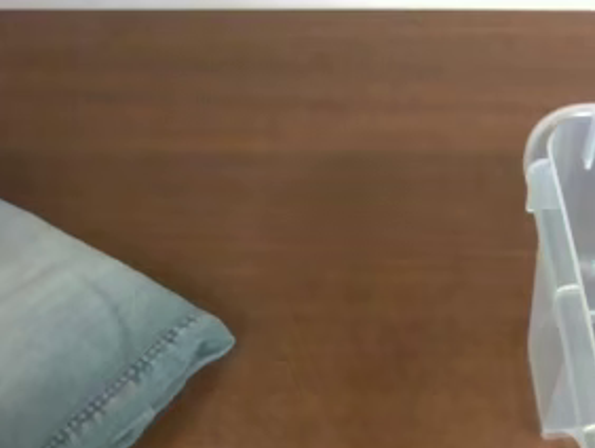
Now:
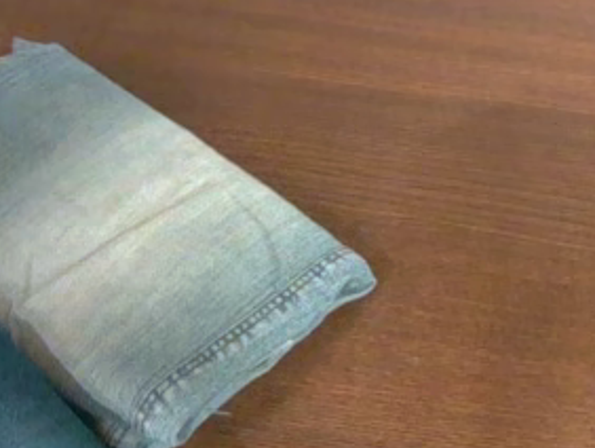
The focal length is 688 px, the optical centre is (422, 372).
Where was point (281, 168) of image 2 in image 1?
[132, 239]
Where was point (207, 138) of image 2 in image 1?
[54, 218]
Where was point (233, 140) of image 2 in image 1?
[80, 217]
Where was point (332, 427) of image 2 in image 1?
out of view
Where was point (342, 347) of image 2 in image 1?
[207, 409]
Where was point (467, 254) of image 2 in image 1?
[323, 301]
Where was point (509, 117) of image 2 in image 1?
[353, 163]
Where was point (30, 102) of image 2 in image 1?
out of view
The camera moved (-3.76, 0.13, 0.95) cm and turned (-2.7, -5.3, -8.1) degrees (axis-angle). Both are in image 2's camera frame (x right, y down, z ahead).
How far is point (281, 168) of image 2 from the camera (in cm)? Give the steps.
Match in image 1: (132, 239)
Lens distortion: small
Without the rotation = (132, 239) rotated by (2.7, 5.3, 8.1) degrees = (224, 176)
Shift in x = 224 - 281 = -57 px
Pixels from centre = 224 - 422 = -198 px
Depth = (focal length × move right - pixels from centre × move ahead) / shift = (688 × (-3.76) - (-198) × 0.95) / (-57) = (-2586.88 - (-188.1)) / (-57) = -2398.78 / (-57) = 42.1 cm
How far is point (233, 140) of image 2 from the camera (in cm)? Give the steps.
Match in image 1: (80, 217)
Lens distortion: small
Without the rotation = (80, 217) rotated by (2.7, 5.3, 8.1) degrees = (178, 148)
Shift in x = 178 - 233 = -55 px
Pixels from centre = 178 - 422 = -244 px
Depth = (focal length × move right - pixels from centre × move ahead) / shift = (688 × (-3.76) - (-244) × 0.95) / (-55) = (-2586.88 - (-231.8)) / (-55) = -2355.08 / (-55) = 42.8 cm
